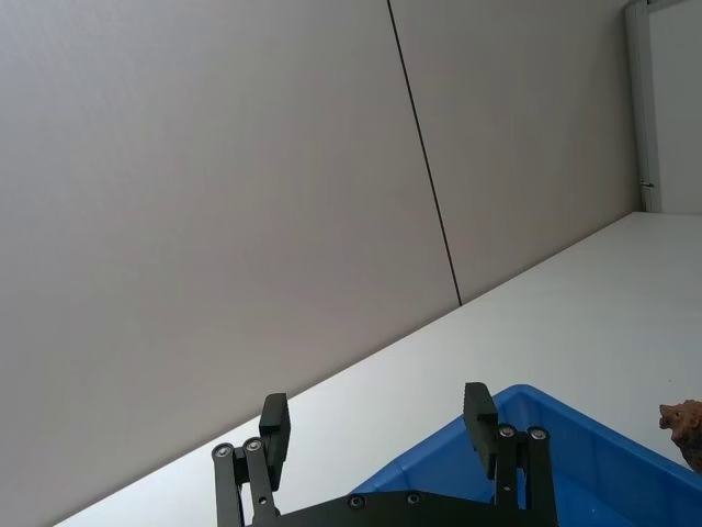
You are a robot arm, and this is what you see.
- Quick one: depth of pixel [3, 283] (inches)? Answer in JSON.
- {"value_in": 15.2}
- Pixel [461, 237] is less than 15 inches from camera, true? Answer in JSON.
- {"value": false}
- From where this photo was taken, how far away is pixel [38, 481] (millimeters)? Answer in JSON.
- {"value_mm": 421}
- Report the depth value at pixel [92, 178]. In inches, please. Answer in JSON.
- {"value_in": 16.3}
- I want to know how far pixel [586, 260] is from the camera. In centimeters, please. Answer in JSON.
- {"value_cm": 67.3}
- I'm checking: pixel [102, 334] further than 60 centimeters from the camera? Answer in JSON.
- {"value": false}
